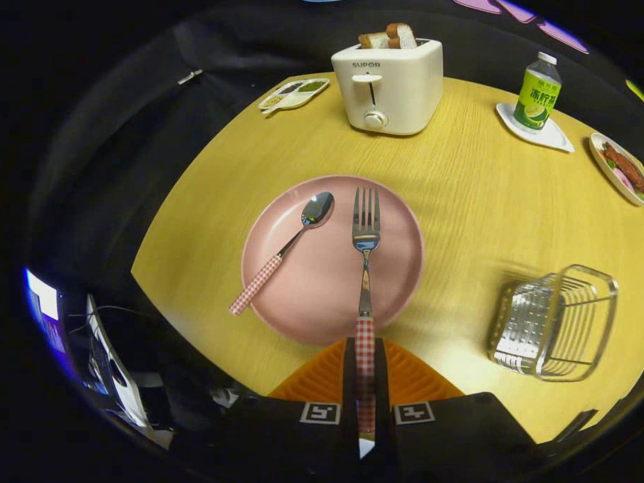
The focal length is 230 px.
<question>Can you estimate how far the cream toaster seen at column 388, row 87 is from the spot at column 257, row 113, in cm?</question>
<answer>Taking depth into account, the spot at column 257, row 113 and the cream toaster seen at column 388, row 87 are 41.2 centimetres apart.</answer>
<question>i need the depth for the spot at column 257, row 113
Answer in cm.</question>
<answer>From the lens, the spot at column 257, row 113 is about 50.4 centimetres away.</answer>
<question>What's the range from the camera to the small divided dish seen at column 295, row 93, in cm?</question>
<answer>The small divided dish seen at column 295, row 93 is at a depth of 45.4 centimetres.</answer>
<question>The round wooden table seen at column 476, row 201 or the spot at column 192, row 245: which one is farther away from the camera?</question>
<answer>For the round wooden table seen at column 476, row 201 versus the spot at column 192, row 245, the deeper object is the spot at column 192, row 245.</answer>
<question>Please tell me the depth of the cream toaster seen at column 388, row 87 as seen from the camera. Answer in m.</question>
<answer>The z-distance from the camera to the cream toaster seen at column 388, row 87 is 0.220 metres.</answer>
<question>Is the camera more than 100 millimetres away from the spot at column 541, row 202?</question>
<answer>yes</answer>
